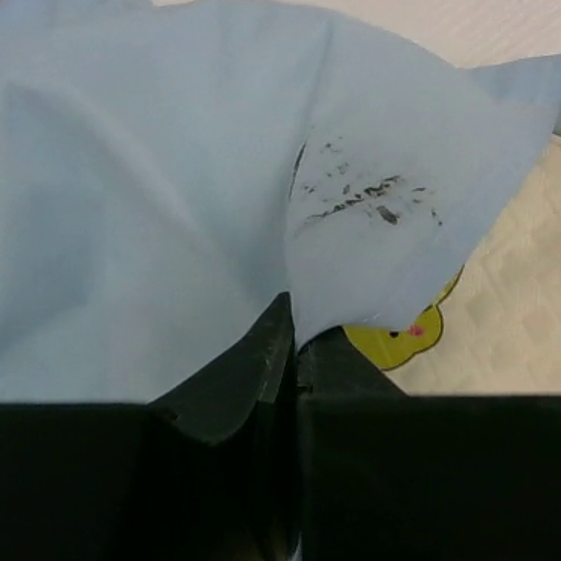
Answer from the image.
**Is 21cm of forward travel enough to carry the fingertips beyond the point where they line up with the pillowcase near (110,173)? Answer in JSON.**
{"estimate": true}

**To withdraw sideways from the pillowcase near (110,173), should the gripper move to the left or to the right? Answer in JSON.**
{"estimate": "right"}

